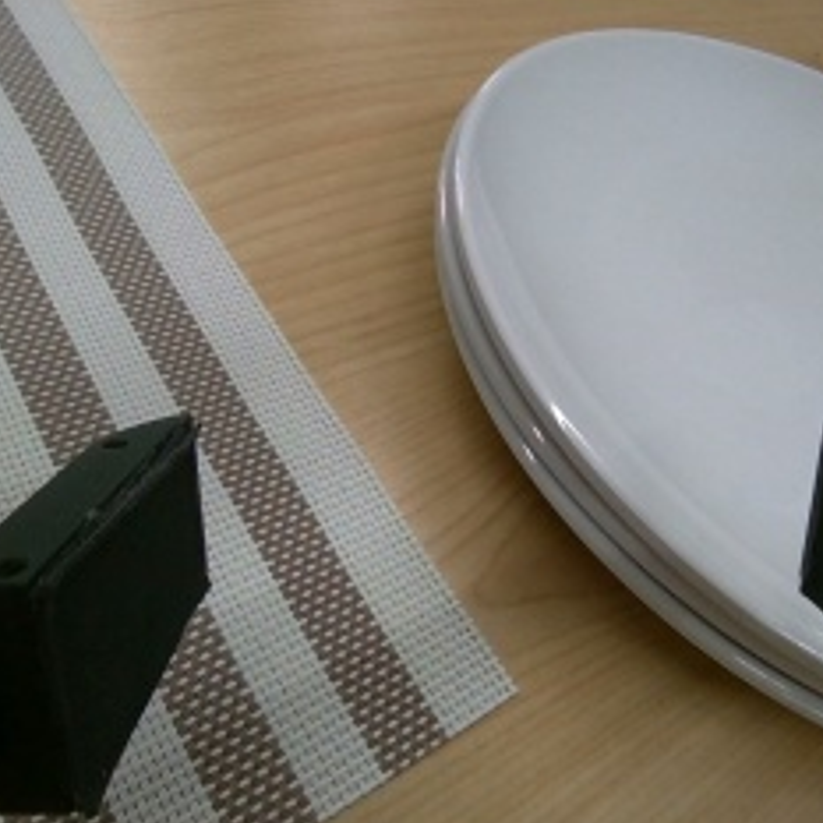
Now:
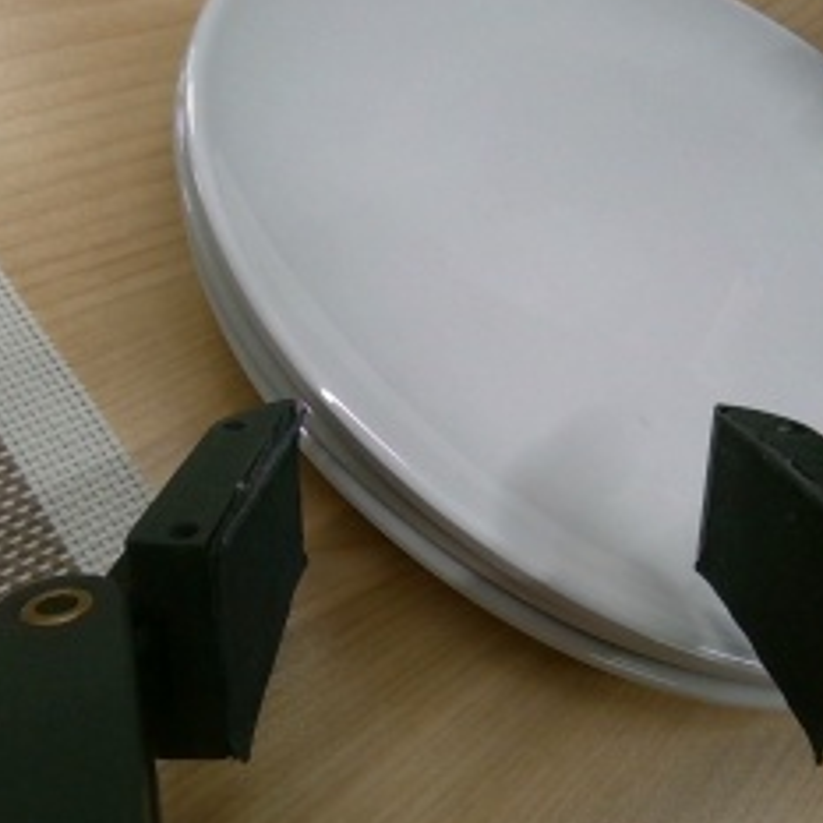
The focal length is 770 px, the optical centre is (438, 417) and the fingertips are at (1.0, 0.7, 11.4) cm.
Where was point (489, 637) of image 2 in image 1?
[703, 686]
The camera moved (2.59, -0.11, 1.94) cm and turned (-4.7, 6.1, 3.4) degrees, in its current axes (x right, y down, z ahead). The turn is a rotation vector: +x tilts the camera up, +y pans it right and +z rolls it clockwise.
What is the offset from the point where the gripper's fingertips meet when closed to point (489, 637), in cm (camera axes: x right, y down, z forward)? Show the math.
Match in image 1: (703, 686)
Lens distortion: small
With the camera's turn undone = (703, 686) rotated by (4.7, -6.1, -3.4) degrees = (622, 597)
Parallax in x = 622 - 489 = 133 px
Pixels from centre = 622 - 438 = 184 px
Depth = (focal length * move right - pixels from centre * move ahead) / parallax = (770 * 2.59 - 184 * 1.94) / 133 = (1994.3 - 356.96) / 133 = 1637.34 / 133 = 12.3 cm
Right of the camera = (x - centre x) * depth / focal length = (489 - 438) * 12.3 / 770 = 0.8 cm
Down from the camera = (y - centre y) * depth / focal length = (637 - 417) * 12.3 / 770 = 3.5 cm
From the fingertips = (right, down, depth) - fingertips = (0.8, 3.5, 12.3) - (1.0, 0.7, 11.4) = (-0.2, 2.8, 0.9) cm
Between the fingers? no
